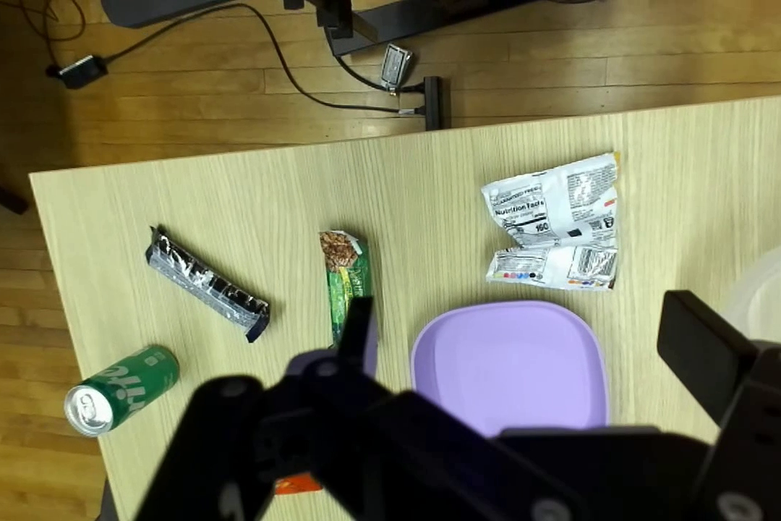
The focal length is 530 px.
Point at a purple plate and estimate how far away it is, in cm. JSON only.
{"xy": [505, 355], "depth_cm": 53.0}
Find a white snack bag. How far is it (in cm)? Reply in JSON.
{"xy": [550, 205], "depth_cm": 46.4}
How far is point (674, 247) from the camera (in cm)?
47.8
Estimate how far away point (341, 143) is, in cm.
51.3
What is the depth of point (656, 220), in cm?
47.5
